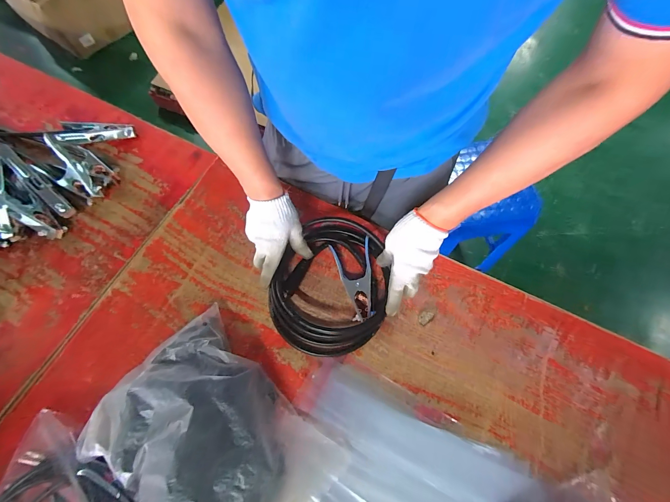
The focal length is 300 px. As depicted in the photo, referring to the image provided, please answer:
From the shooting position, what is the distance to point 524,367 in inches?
20.26

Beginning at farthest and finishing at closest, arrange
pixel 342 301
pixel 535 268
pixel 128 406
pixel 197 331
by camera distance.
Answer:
pixel 535 268 → pixel 342 301 → pixel 197 331 → pixel 128 406

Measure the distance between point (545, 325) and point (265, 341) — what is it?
50.6cm

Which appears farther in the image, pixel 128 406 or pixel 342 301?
pixel 342 301

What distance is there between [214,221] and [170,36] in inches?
13.52

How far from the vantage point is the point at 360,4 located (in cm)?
20.4

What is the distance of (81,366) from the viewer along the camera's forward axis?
0.503m

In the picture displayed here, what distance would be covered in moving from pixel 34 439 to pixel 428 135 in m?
0.729

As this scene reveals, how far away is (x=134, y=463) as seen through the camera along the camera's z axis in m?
0.388

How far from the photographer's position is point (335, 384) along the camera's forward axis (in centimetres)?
50.5

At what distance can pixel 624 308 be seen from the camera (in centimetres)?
127.2

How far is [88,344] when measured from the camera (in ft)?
1.703

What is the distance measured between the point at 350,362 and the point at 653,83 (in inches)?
19.65

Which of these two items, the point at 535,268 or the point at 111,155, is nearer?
the point at 111,155

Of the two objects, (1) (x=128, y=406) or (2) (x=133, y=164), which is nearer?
(1) (x=128, y=406)

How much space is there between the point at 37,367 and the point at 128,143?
1.564 ft

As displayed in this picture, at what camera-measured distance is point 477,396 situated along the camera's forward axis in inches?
19.65

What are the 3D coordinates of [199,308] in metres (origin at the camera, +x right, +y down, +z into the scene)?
(-0.249, 0.105, 0.544)

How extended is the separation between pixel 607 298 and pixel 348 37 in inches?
63.22

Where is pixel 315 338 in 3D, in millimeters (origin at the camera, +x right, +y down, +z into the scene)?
(-35, 156, 528)

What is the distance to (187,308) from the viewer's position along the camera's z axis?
543mm

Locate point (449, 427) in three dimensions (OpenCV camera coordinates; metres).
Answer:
(0.186, 0.288, 0.483)

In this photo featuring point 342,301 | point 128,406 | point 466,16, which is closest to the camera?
point 466,16
